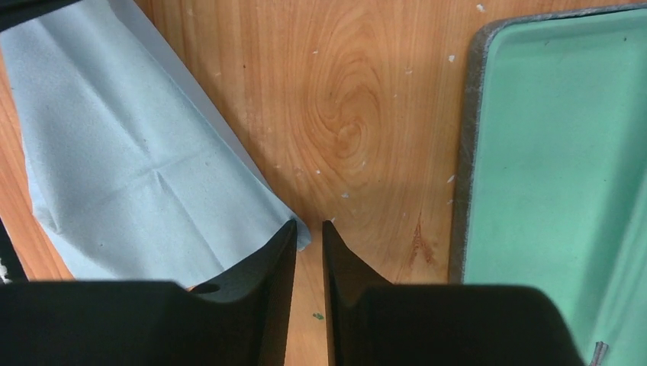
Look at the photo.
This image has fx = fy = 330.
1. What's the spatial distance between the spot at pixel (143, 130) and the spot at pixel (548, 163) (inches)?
6.6in
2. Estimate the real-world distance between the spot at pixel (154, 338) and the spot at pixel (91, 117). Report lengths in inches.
5.4in
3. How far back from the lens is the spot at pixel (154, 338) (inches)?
1.2in
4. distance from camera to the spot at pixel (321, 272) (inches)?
6.4in
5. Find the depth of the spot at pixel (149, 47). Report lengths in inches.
4.8in
